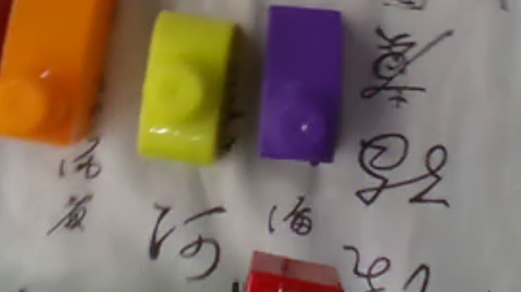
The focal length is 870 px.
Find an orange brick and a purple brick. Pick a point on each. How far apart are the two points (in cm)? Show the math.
Orange brick: pixel (47, 89), depth ≈ 32.5 cm
Purple brick: pixel (302, 79), depth ≈ 34.3 cm
Offset in the image plane ≈ 9.6 cm
Depth offset = 34.3 - 32.5 = 1.8 cm
Distance = √(offset in the image plane² + depth offset²) = √(9.6² + 1.8²) = 9.8 cm
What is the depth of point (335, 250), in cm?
38.0
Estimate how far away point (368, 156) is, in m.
0.380
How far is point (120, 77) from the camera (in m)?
0.378
